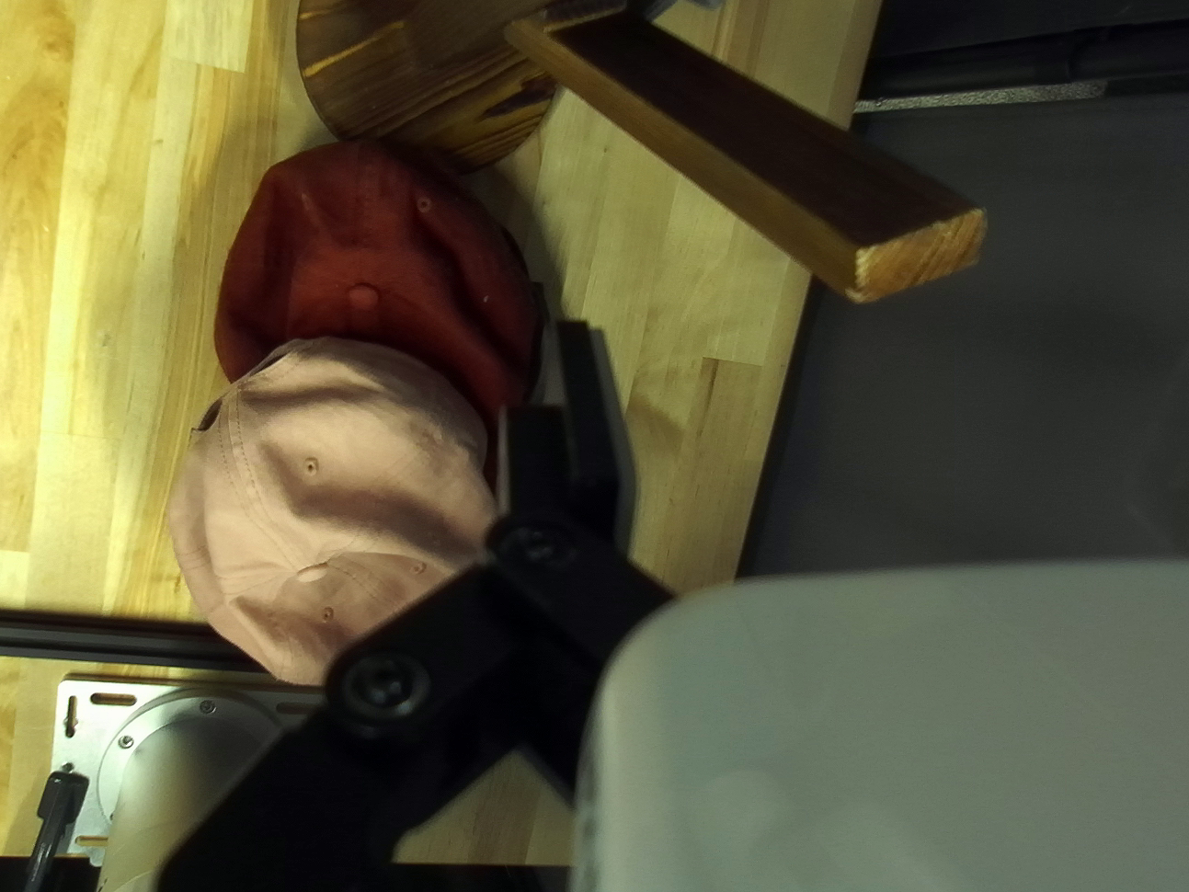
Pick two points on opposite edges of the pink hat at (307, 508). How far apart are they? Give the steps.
Actual span ≈ 18.0 cm
Edge pixels: (193, 597), (457, 393)
Apparent span = sqrt((457 - 193)^2 + (597 - 393)^2) = 334 px
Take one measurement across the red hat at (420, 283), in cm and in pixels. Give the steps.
Actual span ≈ 16.8 cm
Edge pixels: (231, 248), (535, 305)
Apparent span = sqrt((535 - 231)^2 + (305 - 248)^2) = 309 px
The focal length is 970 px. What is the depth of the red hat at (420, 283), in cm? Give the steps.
Distance from the camera = focal length * actual span / apparent span = 970 * 16.8 / 309 = 52.7 cm
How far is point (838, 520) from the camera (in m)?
0.629
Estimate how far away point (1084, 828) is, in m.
0.059
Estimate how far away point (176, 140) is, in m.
0.565
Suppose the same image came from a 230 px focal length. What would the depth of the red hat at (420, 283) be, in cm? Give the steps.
Distance from the camera = focal length * actual span / apparent span = 230 * 16.8 / 309 = 12.5 cm
